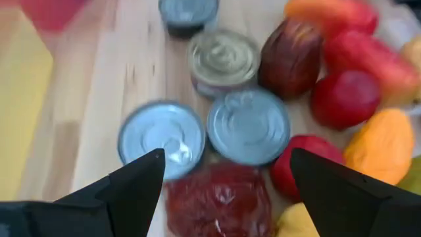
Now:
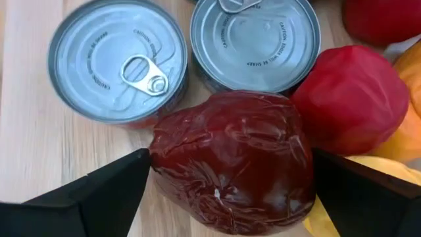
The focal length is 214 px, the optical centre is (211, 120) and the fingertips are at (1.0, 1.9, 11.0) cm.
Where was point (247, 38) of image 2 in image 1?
[244, 126]
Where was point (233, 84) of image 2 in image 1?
[234, 157]
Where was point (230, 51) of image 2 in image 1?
[233, 134]
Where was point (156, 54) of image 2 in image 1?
[184, 136]
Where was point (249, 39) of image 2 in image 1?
[245, 128]
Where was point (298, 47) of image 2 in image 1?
[277, 133]
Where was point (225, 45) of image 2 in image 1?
[229, 131]
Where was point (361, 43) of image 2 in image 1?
[325, 127]
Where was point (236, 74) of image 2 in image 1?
[237, 149]
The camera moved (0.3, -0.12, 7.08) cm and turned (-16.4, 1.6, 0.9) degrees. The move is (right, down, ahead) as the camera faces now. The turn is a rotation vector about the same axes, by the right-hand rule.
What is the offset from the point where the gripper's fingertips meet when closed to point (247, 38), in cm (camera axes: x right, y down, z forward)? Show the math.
Same point in image 1: (244, 126)
Lens distortion: small
Corrected for the turn = (244, 126) rotated by (16.4, -1.6, -0.9) degrees = (238, 63)
Parallax in y = 63 − 38 = 25 px
Pixels from centre = 63 − 120 = -57 px
Depth = (focal length × move down − pixels from centre × move ahead) / parallax = (214 × (-0.12) − (-57) × 7.08) / 25 = (-25.68 − (-403.56)) / 25 = 377.88 / 25 = 15.1 cm
Right of the camera = (x − centre x) × depth / focal length = (247 − 211) × 15.1 / 214 = 2.5 cm
Down from the camera = (y − centre y) × depth / focal length = (38 − 120) × 15.1 / 214 = -5.8 cm
Offset = (right, down, depth) − fingertips = (2.5, -5.8, 15.1) − (1.0, 1.9, 11.0) = (1.5, -7.7, 4.1) cm
Is that point where the fingertips would close? no
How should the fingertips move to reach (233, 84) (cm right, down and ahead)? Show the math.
Same point in image 1: (234, 157)
Lens distortion: small
Corrected for the turn = (234, 157) rotated by (16.4, -1.6, -0.9) degrees = (228, 95)
Parallax in y = 95 − 84 = 11 px
Pixels from centre = 95 − 120 = -25 px
Depth = (focal length × move down − pixels from centre × move ahead) / parallax = (214 × (-0.12) − (-25) × 7.08) / 11 = (-25.68 − (-177)) / 11 = 151.32 / 11 = 13.8 cm
Right of the camera = (x − centre x) × depth / focal length = (233 − 211) × 13.8 / 214 = 1.4 cm
Down from the camera = (y − centre y) × depth / focal length = (84 − 120) × 13.8 / 214 = -2.3 cm
Offset = (right, down, depth) − fingertips = (1.4, -2.3, 13.8) − (1.0, 1.9, 11.0) = (0.4, -4.2, 2.8) cm
Is that point where the fingertips would close? no
